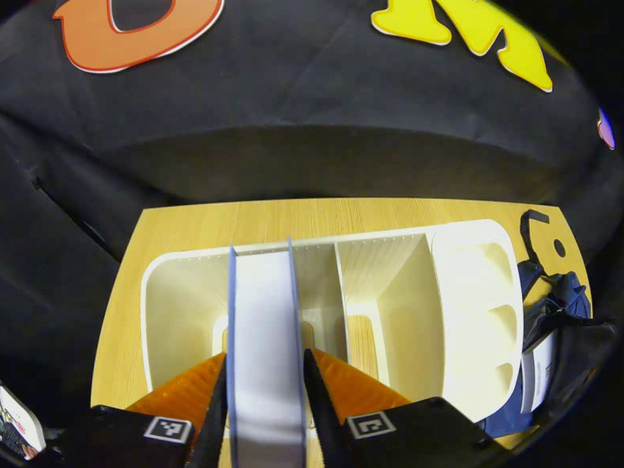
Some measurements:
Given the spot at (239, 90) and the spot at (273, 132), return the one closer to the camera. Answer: The spot at (239, 90)
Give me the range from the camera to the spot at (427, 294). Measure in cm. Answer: 20.2 cm
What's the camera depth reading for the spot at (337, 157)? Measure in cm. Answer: 37.6 cm
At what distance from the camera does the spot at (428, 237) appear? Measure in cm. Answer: 19.5 cm
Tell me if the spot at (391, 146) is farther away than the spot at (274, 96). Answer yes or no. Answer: Yes
